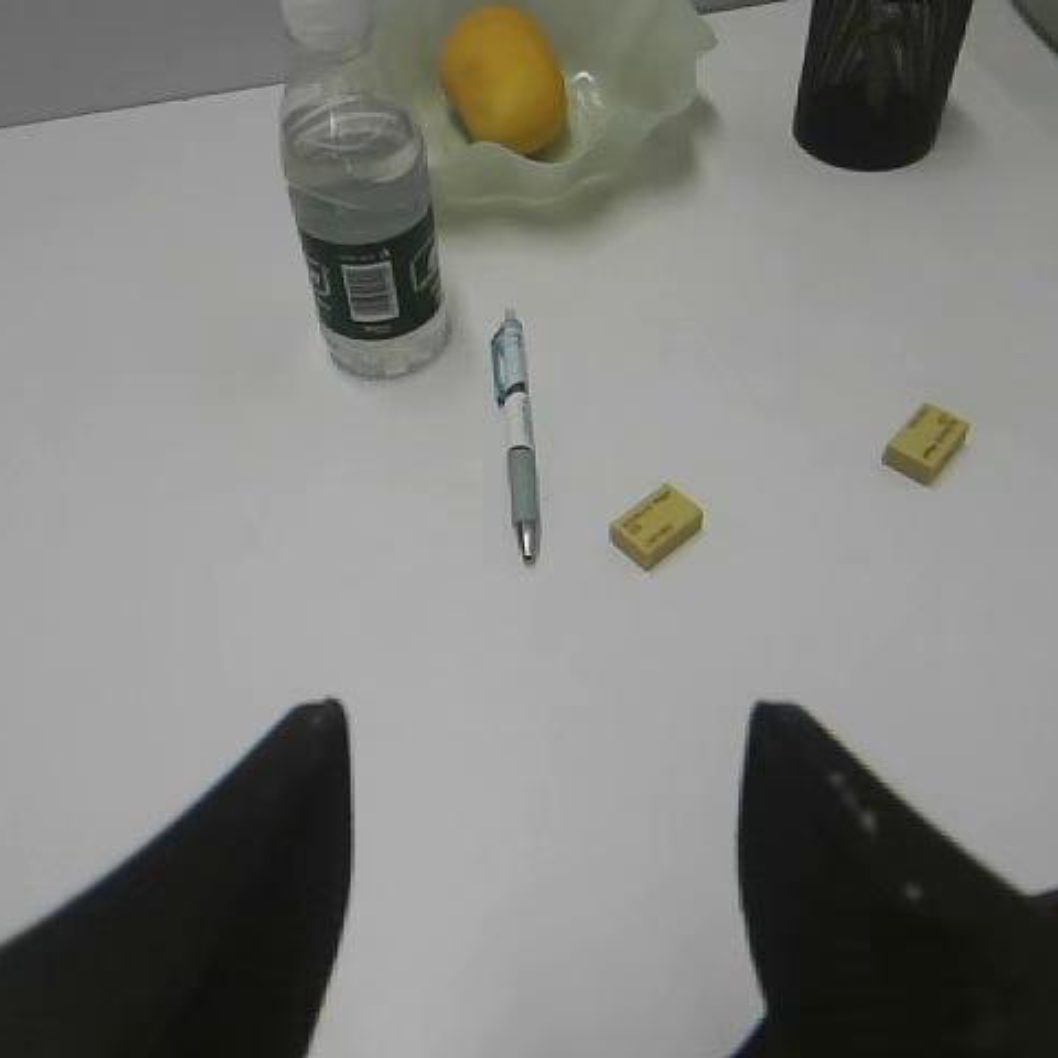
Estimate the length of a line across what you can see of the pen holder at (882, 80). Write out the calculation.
Actual size ≈ 7.7 cm
Opposite edges: (803, 67), (949, 92)
Size in pixels = √((949 - 803)² + (92 - 67)²) = 148 px
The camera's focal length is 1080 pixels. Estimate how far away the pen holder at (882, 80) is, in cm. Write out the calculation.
Depth = focal length · actual size / size in pixels = 1080 · 7.7 / 148 = 56.2 cm
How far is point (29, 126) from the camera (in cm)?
65.9
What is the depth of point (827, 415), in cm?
47.4
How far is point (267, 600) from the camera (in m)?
0.424
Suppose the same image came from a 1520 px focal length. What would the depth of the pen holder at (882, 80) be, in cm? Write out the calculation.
Depth = focal length · actual size / size in pixels = 1520 · 7.7 / 148 = 79.1 cm
